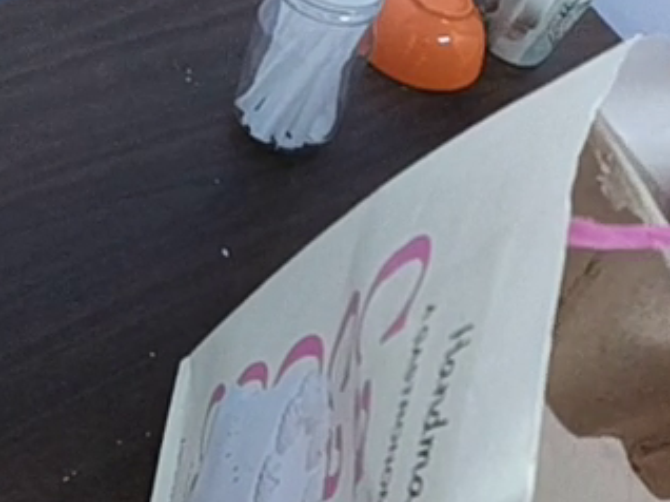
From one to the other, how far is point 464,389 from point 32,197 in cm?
37.6

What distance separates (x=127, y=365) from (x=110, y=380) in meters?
0.013

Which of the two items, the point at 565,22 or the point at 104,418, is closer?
the point at 104,418

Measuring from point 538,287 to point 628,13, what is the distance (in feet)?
2.535

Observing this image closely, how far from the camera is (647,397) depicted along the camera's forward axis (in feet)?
0.456

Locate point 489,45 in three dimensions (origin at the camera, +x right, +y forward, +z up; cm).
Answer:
(13.2, 60.0, 18.4)

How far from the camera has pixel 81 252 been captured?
398 mm

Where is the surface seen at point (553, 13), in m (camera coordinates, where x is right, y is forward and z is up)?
(0.175, 0.548, 0.201)

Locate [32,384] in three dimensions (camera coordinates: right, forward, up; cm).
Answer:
(-16.2, 34.9, -6.6)

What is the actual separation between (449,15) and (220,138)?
0.205 meters

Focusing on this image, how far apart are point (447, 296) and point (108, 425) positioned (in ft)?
0.939

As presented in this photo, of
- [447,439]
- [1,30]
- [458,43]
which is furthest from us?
[458,43]

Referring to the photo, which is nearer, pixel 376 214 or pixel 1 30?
pixel 376 214

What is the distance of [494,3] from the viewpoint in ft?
1.897

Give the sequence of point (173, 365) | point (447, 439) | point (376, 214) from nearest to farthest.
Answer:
1. point (447, 439)
2. point (376, 214)
3. point (173, 365)

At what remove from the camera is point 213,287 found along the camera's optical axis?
411mm

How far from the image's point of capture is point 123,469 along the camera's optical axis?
1.112 feet

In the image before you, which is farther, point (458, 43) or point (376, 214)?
point (458, 43)

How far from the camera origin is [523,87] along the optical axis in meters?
0.596

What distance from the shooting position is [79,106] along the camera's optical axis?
1.491 feet

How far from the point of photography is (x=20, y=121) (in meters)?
0.436

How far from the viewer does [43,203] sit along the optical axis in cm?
40.8

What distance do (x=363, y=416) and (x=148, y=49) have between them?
1.457ft
